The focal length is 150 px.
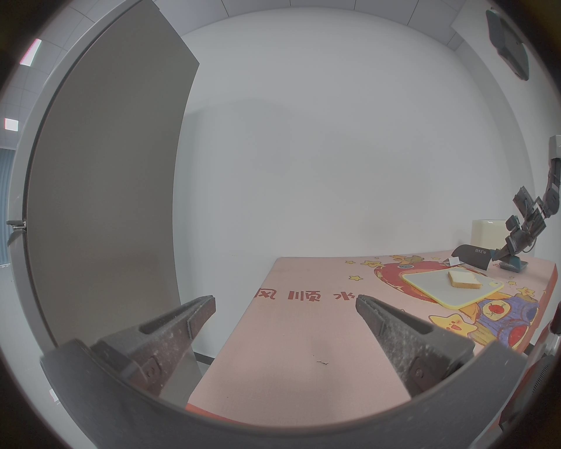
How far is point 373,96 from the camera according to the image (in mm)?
547

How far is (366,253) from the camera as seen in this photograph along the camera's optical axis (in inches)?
22.16

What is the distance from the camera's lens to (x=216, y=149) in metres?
0.619

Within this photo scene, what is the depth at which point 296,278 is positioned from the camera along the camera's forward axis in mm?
379

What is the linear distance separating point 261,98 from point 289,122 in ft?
0.661

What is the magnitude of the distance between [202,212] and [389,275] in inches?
28.66

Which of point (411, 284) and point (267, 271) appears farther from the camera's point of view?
point (267, 271)

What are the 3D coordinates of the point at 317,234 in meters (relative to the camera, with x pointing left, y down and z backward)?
(-0.144, 0.044, -0.582)

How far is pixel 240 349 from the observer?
0.468 feet

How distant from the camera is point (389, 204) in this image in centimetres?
55.4

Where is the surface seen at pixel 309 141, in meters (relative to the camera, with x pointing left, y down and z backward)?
(-0.120, -0.343, -0.585)

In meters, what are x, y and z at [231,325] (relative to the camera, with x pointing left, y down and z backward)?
(0.229, 0.477, -0.612)

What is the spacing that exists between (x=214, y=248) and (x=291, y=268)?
35.6cm

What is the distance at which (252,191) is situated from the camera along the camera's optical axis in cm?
60.5

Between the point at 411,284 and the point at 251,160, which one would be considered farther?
the point at 251,160

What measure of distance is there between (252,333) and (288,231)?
438 millimetres

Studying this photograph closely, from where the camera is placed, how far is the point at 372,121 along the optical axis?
554mm

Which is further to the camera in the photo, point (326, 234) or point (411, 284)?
point (326, 234)

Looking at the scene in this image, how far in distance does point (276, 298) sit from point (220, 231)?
1.423 feet

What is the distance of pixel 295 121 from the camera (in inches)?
23.11

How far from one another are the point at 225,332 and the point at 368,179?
3.095 ft
